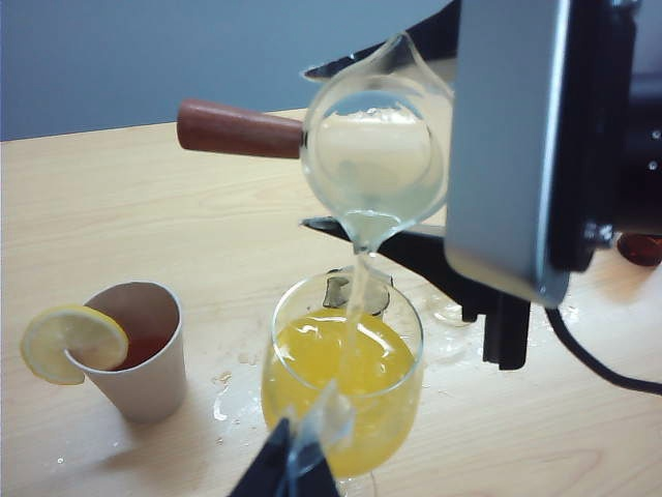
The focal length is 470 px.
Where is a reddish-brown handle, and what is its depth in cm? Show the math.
Location: (210, 126)
Opposite edges: (177, 122), (300, 136)
Size in the image = sqrt((300 - 177)^2 + (136 - 122)^2) = 124 px
Physical size: about 4.5 cm
Distance = focal length * physical size / size in the image = 470 * 4.5 / 124 = 17.1 cm
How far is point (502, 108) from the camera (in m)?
0.10
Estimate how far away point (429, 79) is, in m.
0.16
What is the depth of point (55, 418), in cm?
36.4
